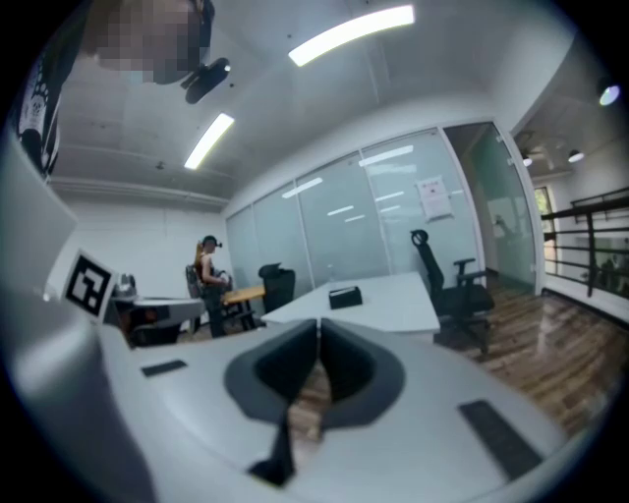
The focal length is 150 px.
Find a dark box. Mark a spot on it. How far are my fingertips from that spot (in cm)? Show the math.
Where the fingertips would meet: pixel (308, 317), depth ≈ 10.7 cm
Dark box: pixel (344, 296), depth ≈ 85.4 cm
Forward = object depth − fingertip depth = 85.4 − 10.7 = 74.7 cm
Right of the fingertips ≈ 16.7 cm
Down from the fingertips ≈ 23.5 cm
Total distance = √(forward² + right² + down²) = √(74.7² + 16.7² + 23.5²) = 80.1 cm
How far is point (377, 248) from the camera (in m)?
1.710
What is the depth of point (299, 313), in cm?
88.5
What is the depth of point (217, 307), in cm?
159.0
